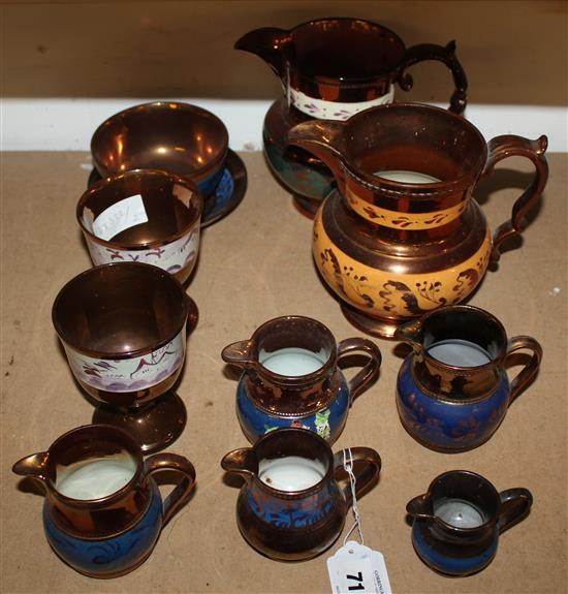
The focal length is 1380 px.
[request] Tell me the width of the large copper lustre jug with dark handle at (409, 209) in the real world.
[reply] Somewhere near 7.2in.
[request] Need the copper lustre bowl at (163, 143)'s length.
[reply] Best guess, 4.7in.
[request] Now find how far the small jug with blue base at (105, 497) is from the string on tag at (352, 483).
[reply] roughly 7.0in
